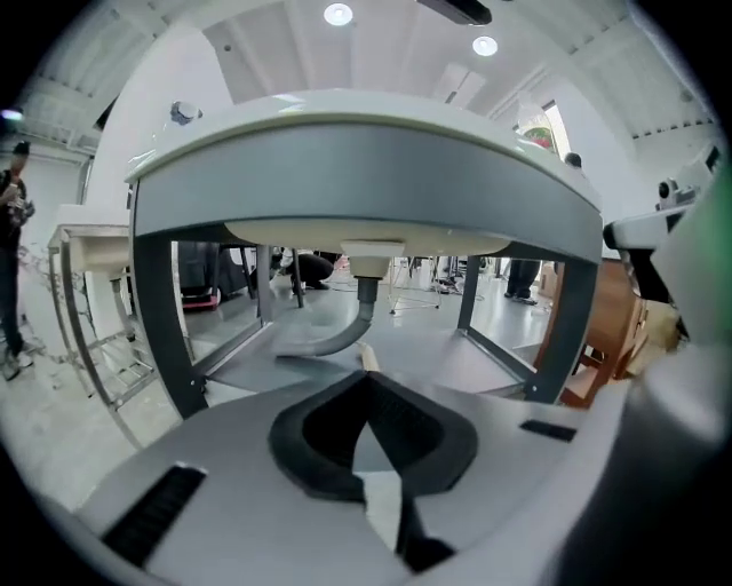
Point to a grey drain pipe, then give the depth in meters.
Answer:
(342, 333), 0.327 meters

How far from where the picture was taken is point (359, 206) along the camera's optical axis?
12.2 cm

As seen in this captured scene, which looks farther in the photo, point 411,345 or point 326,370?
point 411,345

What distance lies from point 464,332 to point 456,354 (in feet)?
0.470

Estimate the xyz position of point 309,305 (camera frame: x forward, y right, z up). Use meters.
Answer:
(1.132, -0.387, -0.099)

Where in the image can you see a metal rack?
[79, 327]

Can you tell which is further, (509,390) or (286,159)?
(509,390)

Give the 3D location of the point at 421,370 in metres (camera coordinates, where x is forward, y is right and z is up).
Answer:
(0.318, 0.109, -0.160)

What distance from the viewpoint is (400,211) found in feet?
0.404

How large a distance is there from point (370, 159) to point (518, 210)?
0.463 ft

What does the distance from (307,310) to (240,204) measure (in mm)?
958

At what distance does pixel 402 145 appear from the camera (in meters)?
0.108

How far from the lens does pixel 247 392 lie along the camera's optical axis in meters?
0.225

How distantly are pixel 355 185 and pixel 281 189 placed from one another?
57 mm

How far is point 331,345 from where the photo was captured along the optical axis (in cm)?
32.3

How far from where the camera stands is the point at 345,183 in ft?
0.382

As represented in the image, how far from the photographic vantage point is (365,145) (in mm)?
108

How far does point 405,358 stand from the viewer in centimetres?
35.7

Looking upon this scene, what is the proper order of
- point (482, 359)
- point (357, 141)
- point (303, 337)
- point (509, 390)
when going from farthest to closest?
point (303, 337), point (482, 359), point (509, 390), point (357, 141)
